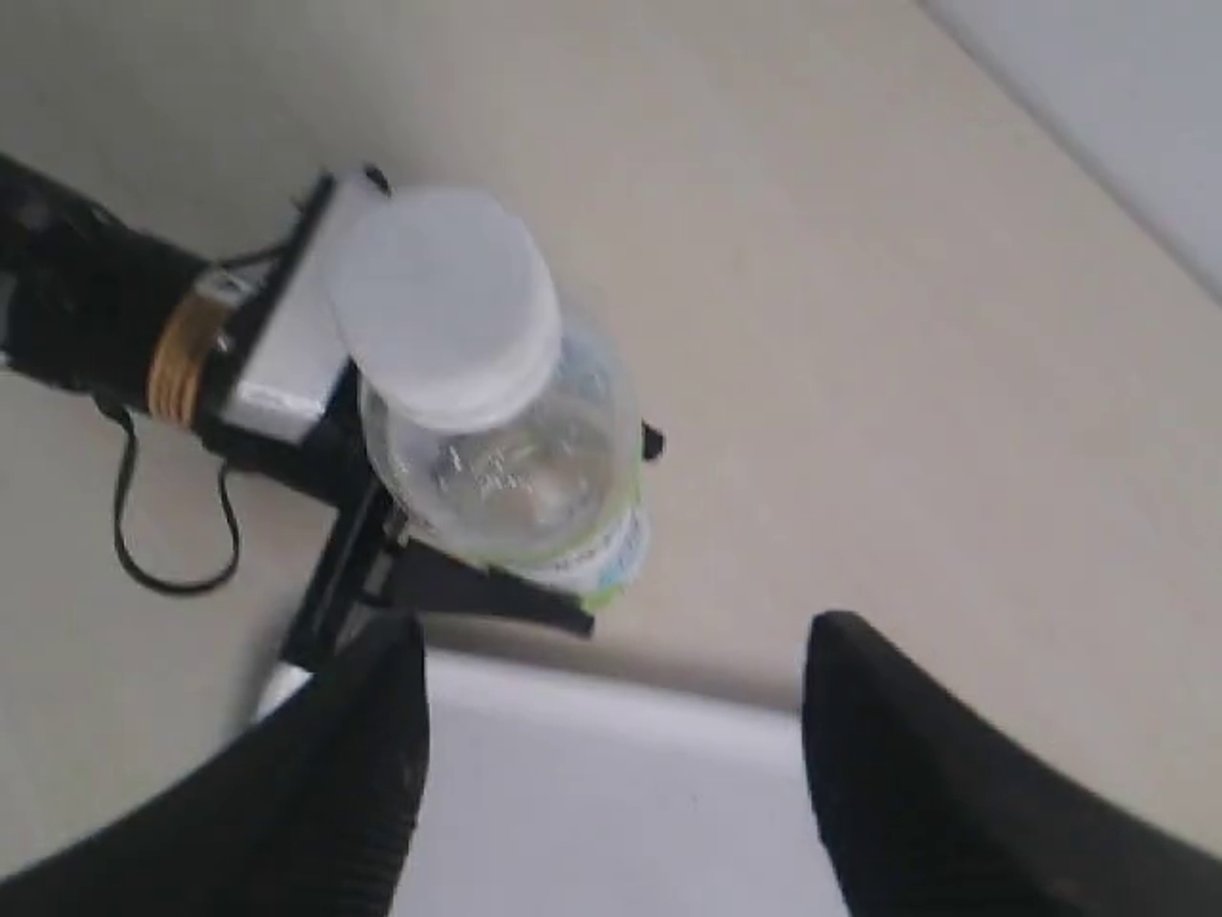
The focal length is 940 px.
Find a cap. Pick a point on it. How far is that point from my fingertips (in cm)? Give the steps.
Where the fingertips would meet: at (620, 686), depth ≈ 12.0 cm
Cap: at (443, 308), depth ≈ 16.2 cm
Forward = object depth - fingertip depth = 16.2 - 12.0 = 4.2 cm
Right of the fingertips ≈ -3.0 cm
Down from the fingertips ≈ -5.3 cm
Straight-line distance = √(forward² + right² + down²) = √(4.2² + (-3.0)² + (-5.3)²) = 7.4 cm
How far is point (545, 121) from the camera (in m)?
0.45
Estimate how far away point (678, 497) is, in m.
0.39
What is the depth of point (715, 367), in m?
0.41
